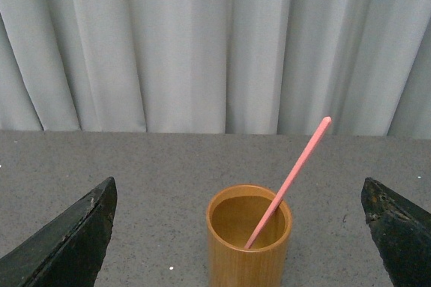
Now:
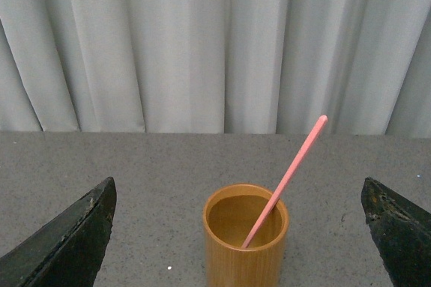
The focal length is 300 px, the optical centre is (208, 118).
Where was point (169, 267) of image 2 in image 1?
[171, 268]
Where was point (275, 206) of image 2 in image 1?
[278, 207]
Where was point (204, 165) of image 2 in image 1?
[205, 166]
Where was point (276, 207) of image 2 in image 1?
[279, 207]
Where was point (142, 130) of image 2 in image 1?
[143, 130]
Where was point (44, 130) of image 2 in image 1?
[45, 129]
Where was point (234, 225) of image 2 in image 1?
[236, 225]
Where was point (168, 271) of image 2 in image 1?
[170, 271]
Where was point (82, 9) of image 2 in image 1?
[84, 8]
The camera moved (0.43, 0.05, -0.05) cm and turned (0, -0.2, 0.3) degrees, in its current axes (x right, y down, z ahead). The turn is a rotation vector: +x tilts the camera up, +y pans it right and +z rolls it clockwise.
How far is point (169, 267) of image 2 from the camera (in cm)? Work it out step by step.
Match in image 1: (171, 268)
Lens distortion: small
Corrected for the turn = (171, 268) rotated by (0, 0.2, -0.3) degrees = (173, 268)
Disparity in x = 173 - 169 = 4 px, too small to triangulate
Depth ~ 37.4 cm
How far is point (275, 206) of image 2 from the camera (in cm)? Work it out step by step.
Match in image 1: (278, 207)
Lens distortion: small
Corrected for the turn = (278, 207) rotated by (0, 0.2, -0.3) degrees = (280, 207)
Disparity in x = 280 - 275 = 5 px, too small to triangulate
Depth ~ 30.3 cm
